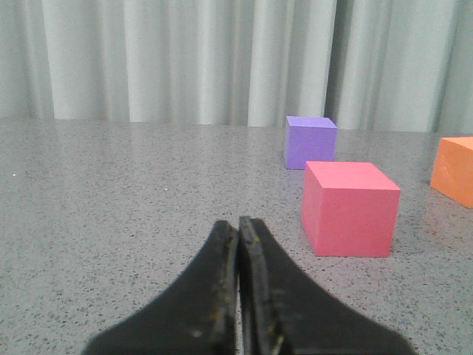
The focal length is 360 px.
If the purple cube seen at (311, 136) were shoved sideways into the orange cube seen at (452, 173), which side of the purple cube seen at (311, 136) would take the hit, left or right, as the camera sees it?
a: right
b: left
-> a
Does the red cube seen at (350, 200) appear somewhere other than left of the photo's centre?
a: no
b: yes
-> b
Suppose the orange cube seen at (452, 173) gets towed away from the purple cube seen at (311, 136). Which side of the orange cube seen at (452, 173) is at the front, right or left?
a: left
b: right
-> b
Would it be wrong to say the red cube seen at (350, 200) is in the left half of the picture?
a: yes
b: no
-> a
